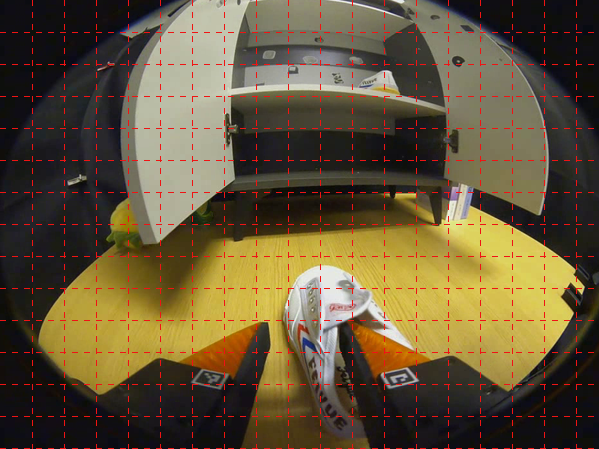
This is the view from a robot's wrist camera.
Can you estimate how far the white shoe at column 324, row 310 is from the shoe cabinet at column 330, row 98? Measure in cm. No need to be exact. 40
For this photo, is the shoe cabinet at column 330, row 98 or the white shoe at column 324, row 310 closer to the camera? white shoe
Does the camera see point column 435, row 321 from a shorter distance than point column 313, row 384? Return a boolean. False
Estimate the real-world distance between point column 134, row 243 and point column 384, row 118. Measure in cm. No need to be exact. 76
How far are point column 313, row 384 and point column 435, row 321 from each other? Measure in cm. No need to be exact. 16
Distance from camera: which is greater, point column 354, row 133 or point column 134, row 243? point column 354, row 133
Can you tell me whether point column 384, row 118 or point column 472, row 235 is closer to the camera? point column 472, row 235
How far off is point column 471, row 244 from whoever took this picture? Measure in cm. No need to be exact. 33
